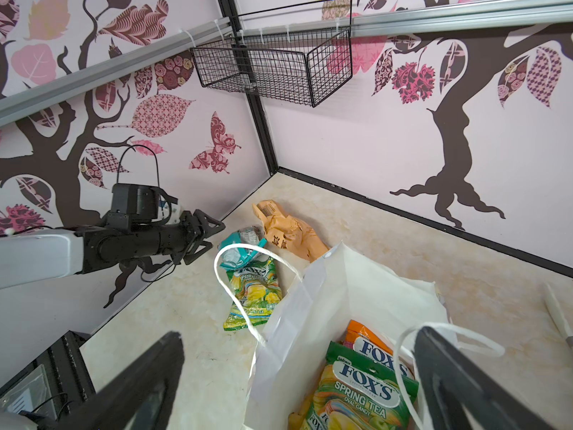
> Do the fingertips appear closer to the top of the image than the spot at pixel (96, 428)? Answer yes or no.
yes
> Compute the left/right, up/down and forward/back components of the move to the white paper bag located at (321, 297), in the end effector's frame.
1.4 in right; 6.5 in down; 6.9 in forward
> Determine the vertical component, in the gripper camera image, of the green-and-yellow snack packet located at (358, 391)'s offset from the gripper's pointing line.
11.6 in down
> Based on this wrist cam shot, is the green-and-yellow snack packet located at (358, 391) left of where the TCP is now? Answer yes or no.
no
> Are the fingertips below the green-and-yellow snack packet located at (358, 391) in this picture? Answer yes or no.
no
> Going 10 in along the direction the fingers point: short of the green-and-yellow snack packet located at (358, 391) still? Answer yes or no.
no
